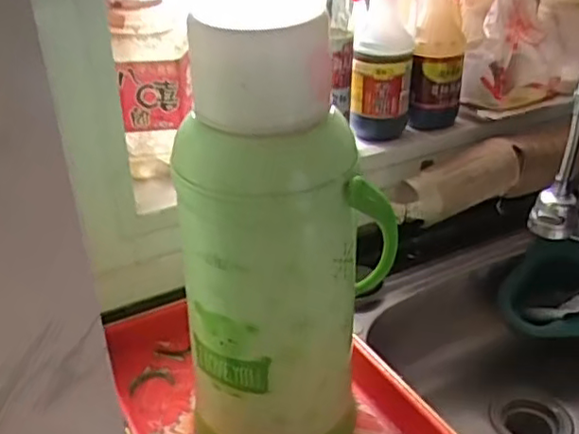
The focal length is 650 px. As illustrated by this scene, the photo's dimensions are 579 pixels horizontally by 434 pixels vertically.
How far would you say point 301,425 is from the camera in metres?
0.59

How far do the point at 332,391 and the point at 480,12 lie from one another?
666 mm

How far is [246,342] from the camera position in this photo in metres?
0.54

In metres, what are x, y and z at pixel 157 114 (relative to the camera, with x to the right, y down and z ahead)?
(-0.152, -0.118, 0.763)

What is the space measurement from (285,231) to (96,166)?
300 millimetres

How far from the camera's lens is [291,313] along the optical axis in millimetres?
529

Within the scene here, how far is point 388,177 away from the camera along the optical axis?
89.1 centimetres

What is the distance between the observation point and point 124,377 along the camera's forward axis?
738 millimetres

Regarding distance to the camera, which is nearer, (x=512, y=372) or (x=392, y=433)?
(x=392, y=433)

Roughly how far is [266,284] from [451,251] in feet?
1.72

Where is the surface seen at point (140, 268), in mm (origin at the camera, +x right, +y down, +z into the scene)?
(-171, 59, 756)

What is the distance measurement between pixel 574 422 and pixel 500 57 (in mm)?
522

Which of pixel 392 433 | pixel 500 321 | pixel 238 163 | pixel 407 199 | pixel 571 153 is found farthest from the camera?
pixel 500 321

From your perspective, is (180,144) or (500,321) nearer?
(180,144)

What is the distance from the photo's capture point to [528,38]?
38.03 inches

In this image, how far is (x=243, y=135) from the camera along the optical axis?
0.47 m

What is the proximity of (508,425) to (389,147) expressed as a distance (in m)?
0.42

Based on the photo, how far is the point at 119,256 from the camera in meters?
0.75

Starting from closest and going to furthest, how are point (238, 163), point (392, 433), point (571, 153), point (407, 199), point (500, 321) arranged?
point (238, 163), point (392, 433), point (571, 153), point (407, 199), point (500, 321)

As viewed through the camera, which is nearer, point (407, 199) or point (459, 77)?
point (407, 199)

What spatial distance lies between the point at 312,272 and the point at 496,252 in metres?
0.52

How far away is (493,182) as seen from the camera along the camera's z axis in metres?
0.86

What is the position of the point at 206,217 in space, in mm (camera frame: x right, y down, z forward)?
(-62, 0, 493)
